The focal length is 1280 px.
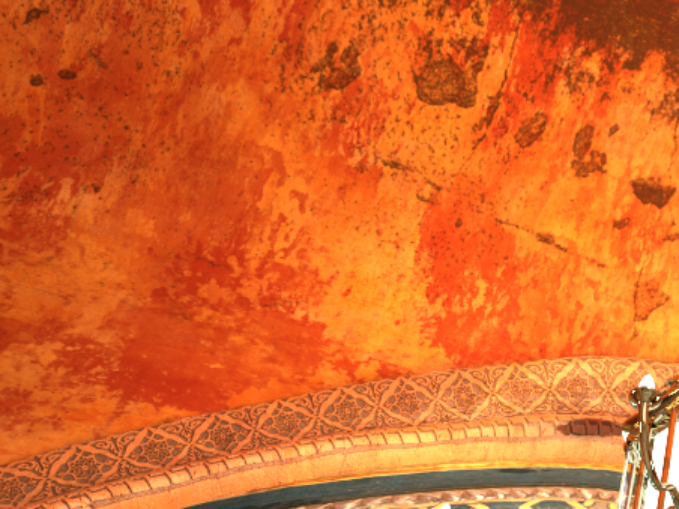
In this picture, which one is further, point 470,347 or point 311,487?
point 470,347

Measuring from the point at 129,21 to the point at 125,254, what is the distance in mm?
769

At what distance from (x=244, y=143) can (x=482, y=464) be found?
136 cm

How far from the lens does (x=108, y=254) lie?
4577mm

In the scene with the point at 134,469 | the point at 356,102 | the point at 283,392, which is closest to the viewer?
the point at 134,469

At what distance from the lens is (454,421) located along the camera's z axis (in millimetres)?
4240

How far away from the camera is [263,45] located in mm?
4634

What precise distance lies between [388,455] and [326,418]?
0.24 m

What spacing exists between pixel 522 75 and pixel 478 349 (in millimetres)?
942

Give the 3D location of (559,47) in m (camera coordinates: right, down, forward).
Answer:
(0.70, -0.71, 4.38)

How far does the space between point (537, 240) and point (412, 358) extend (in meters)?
0.59

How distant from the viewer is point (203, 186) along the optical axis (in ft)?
15.2

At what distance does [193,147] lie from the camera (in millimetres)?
4668

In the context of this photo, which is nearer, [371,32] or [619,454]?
[619,454]

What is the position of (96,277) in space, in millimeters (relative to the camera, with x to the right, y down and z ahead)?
(-723, 80, 4547)

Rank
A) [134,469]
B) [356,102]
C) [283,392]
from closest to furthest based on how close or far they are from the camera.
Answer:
[134,469] < [283,392] < [356,102]

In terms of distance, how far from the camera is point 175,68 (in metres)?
4.70

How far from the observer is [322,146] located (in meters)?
4.63

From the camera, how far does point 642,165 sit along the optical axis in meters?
4.46

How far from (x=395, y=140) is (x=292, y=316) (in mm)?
688

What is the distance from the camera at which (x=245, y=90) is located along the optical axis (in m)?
4.67

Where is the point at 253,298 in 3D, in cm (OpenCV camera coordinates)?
(-26, 15, 451)

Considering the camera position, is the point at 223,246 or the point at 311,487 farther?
the point at 223,246
